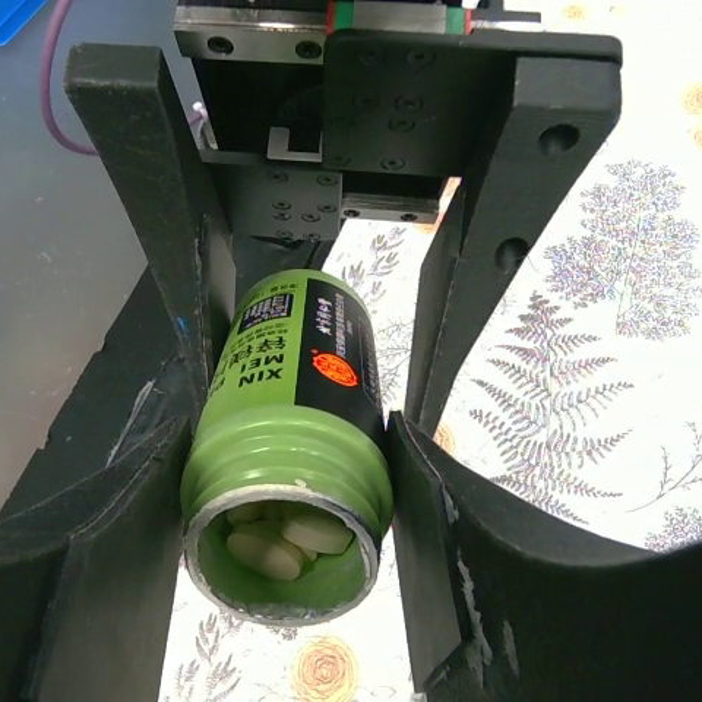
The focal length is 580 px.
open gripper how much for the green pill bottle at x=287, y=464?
4.1 cm
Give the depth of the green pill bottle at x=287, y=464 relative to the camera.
11.2 cm
